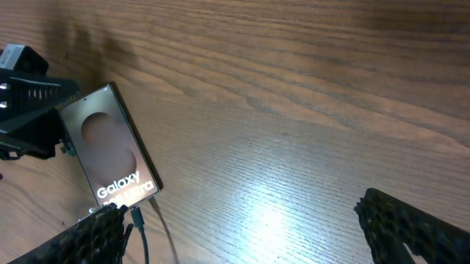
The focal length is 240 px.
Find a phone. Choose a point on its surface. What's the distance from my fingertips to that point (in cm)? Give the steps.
Where the fingertips would meet: pixel (232, 218), depth ≈ 9.5 cm
Phone: pixel (120, 171), depth ≈ 31.3 cm
Ahead = object depth - fingertip depth = 31.3 - 9.5 = 21.8 cm
Right of the fingertips ≈ -14.8 cm
Down from the fingertips ≈ 1.8 cm
Total distance = √(ahead² + right² + down²) = √(21.8² + (-14.8)² + 1.8²) = 26.4 cm
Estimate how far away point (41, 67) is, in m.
0.32
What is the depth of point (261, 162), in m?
0.25
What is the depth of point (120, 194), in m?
0.31
